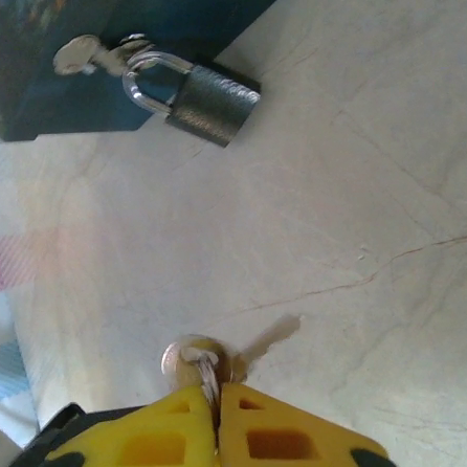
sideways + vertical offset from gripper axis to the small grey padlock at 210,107 Move 0.2 centimeters to the left and 5.3 centimeters up.
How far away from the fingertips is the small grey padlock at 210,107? Looks like 11.2 centimeters.
